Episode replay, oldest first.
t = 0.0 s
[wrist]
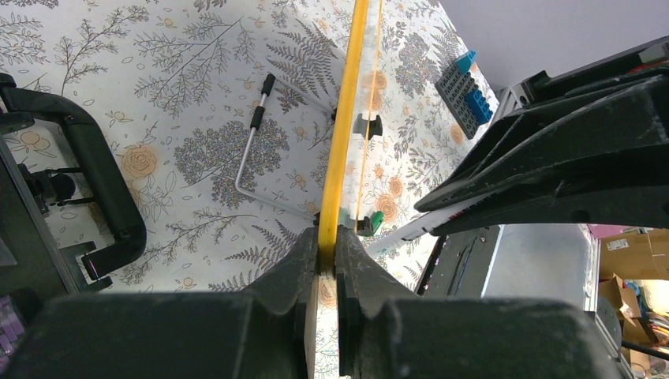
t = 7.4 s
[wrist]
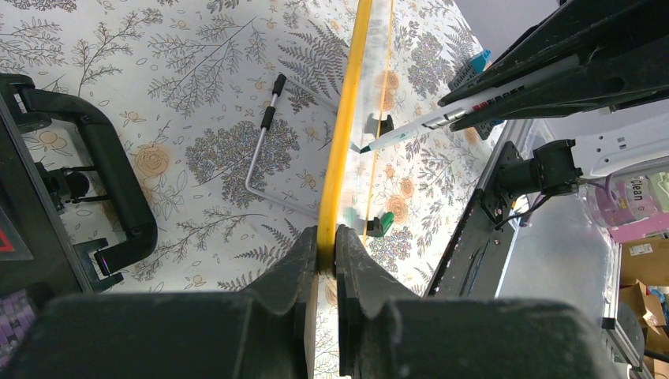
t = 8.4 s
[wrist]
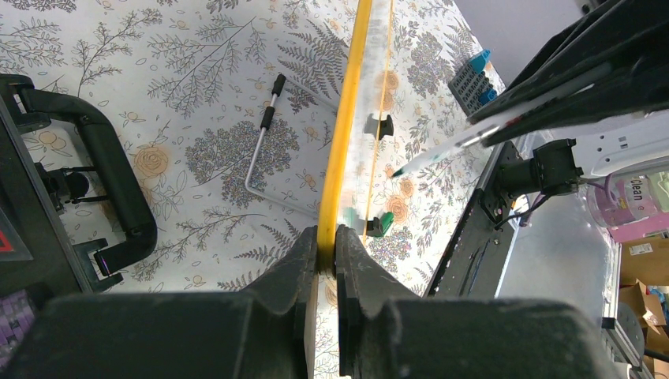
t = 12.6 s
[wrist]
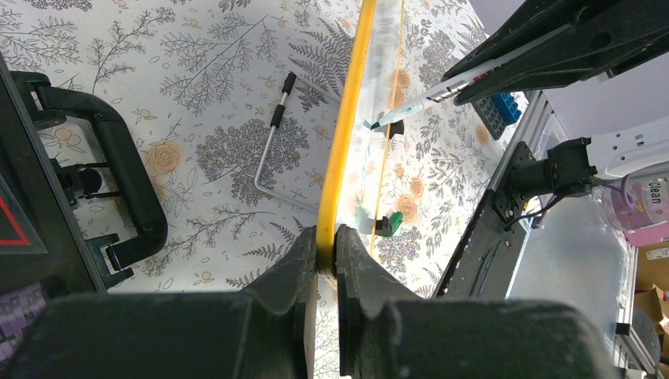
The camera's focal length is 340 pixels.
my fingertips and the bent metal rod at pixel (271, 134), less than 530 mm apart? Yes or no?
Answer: yes
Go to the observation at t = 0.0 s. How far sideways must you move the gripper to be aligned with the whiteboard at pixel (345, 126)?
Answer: Measured sideways from the fingers, the position of the whiteboard at pixel (345, 126) is 6 mm right.
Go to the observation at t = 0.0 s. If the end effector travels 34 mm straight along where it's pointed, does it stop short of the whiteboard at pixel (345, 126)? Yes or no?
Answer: no
